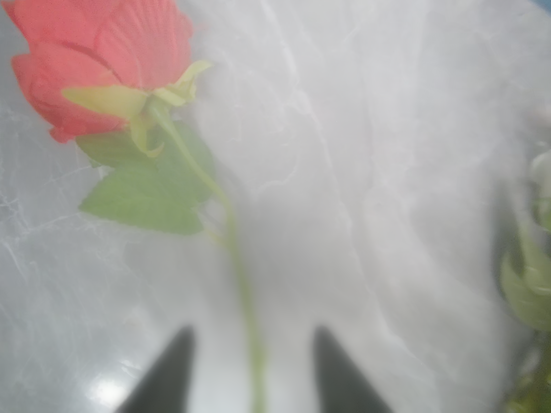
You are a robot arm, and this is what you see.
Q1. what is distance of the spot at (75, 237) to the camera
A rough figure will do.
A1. 0.12 m.

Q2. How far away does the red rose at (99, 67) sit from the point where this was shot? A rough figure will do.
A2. 0.09 m.

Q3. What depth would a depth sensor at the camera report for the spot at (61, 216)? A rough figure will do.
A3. 0.12 m.

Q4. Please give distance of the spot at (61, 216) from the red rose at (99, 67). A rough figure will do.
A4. 0.08 m.

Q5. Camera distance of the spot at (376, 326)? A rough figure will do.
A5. 0.15 m.

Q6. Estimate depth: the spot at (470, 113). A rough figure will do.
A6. 0.18 m.

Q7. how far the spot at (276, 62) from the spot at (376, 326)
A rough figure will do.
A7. 0.17 m.

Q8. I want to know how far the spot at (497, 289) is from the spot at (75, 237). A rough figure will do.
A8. 0.26 m.

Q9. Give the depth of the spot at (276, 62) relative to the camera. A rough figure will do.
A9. 0.16 m.

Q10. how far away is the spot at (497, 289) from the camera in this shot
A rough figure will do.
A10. 0.17 m.

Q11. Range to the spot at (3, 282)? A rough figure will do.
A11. 0.11 m.

